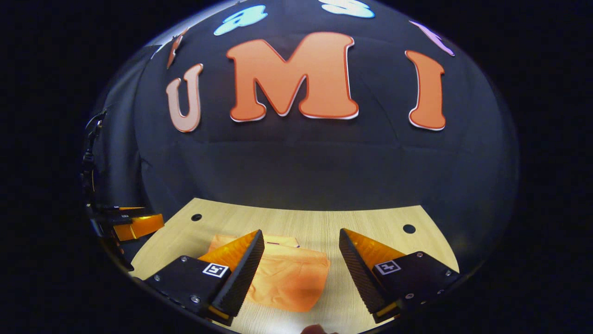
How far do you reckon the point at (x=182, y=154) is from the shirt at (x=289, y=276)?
In the real scene, the point at (x=182, y=154) and the shirt at (x=289, y=276) are separated by 61.7 cm, point to point.

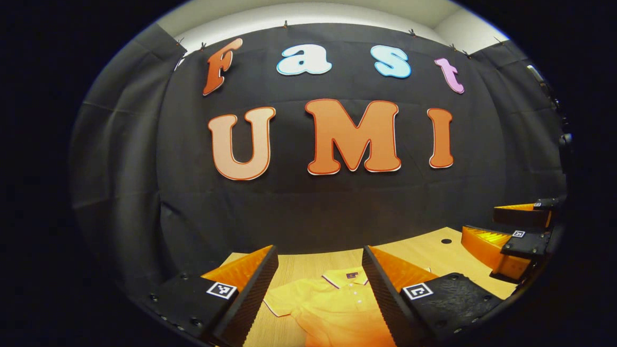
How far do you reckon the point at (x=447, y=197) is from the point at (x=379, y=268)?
In the real scene, the point at (x=447, y=197) and the point at (x=379, y=268) are separated by 88.0 cm, point to point.

